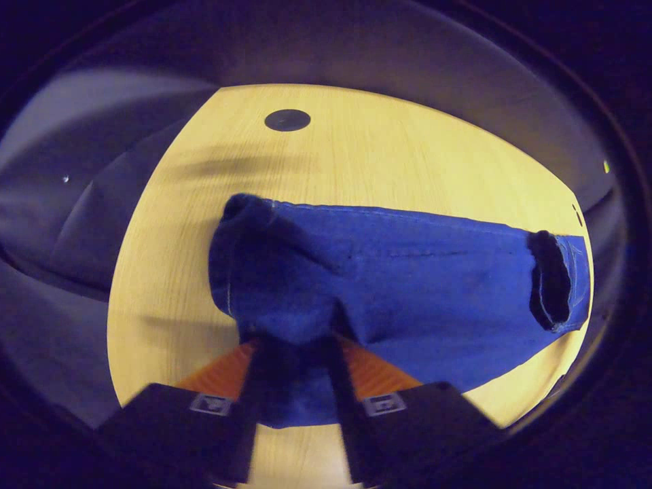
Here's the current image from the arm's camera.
Which is nearest the camera out of point column 468, row 212 and point column 379, row 278? Answer in a sentence.
The closer one is point column 379, row 278.
From the camera's point of view, is point column 363, row 231 more than 36 cm away? (Y/N)
N
dist point column 468, row 212 to point column 363, row 231 (centimetres)? Tell me briefly.
About 12.3 cm apart.
